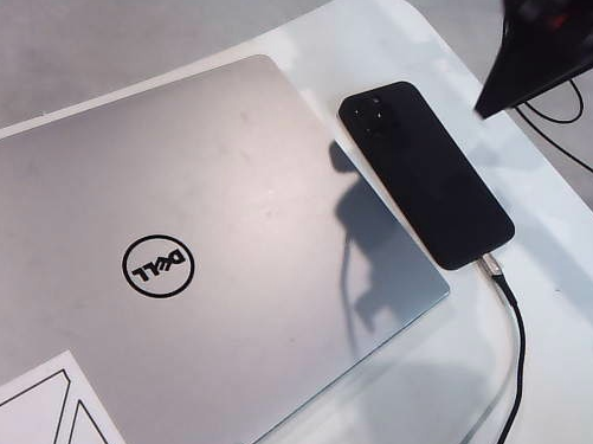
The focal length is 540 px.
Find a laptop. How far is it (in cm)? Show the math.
Position in the image: (182, 235)
Edges: (17, 133), (251, 441)
Size in pixels = sqrt((251 - 17)^2 + (441 - 133)^2) = 387 px
True size: about 22.4 cm
Depth = focal length * true size / size in pixels = 540 * 22.4 / 387 = 31.3 cm
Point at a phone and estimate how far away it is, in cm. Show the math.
Position in the image: (443, 197)
Edges: (370, 90), (482, 254)
Size in pixels = sqrt((482 - 370)^2 + (254 - 90)^2) = 199 px
True size: about 16.2 cm
Depth = focal length * true size / size in pixels = 540 * 16.2 / 199 = 44.0 cm
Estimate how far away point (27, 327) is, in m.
0.277
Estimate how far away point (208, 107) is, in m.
0.371
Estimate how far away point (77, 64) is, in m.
1.191
